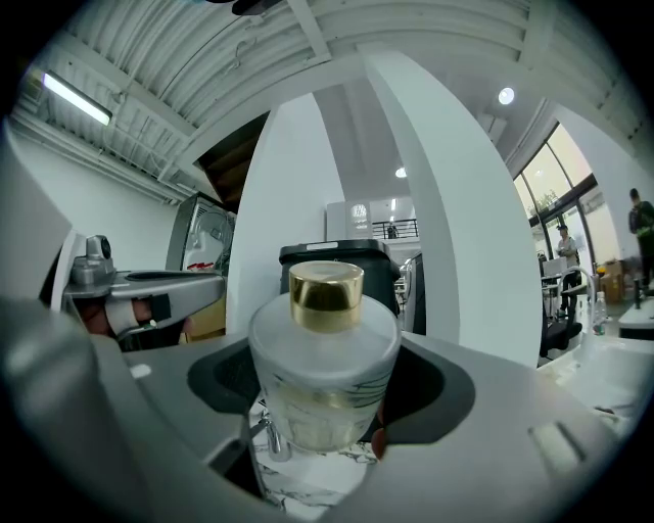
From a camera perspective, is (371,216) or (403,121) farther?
(371,216)

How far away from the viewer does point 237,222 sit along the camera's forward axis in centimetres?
75.3

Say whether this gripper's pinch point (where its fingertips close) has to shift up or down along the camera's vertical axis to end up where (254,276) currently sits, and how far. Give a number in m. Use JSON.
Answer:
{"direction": "down", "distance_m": 0.047}

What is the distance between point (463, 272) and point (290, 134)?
1556 millimetres

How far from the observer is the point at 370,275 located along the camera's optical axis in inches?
22.97

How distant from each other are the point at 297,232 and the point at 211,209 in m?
0.97

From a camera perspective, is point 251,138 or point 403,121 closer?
point 403,121

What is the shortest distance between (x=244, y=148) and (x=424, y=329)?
2.27m

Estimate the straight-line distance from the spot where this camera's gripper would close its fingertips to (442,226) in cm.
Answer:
30.9

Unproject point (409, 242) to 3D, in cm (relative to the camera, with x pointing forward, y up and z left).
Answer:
(473.5, 47.9, -269.9)

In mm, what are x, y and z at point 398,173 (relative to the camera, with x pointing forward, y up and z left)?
(4665, 2884, -2429)

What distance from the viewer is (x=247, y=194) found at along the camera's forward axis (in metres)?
0.78

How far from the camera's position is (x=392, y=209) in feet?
17.93

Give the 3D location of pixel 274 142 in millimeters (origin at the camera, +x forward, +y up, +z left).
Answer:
(934, 826, 379)

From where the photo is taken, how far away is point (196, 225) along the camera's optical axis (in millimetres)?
1160

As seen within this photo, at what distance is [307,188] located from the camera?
1424mm

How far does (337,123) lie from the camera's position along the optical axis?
344.1 centimetres

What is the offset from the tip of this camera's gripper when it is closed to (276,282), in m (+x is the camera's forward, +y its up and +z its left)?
(0.817, -0.103, 0.306)

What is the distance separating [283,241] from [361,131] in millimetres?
4454

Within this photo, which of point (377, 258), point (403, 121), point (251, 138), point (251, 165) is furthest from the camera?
point (251, 138)

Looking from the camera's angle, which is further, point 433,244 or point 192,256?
point 192,256

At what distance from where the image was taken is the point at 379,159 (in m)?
4.38

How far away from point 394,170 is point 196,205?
5.59 meters

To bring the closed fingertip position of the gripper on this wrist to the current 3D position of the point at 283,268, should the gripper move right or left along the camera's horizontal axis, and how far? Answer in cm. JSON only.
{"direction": "left", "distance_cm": 20.1}

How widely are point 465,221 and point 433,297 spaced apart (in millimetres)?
211

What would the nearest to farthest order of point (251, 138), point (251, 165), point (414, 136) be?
1. point (414, 136)
2. point (251, 165)
3. point (251, 138)

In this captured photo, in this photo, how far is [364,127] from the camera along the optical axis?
11.377 feet
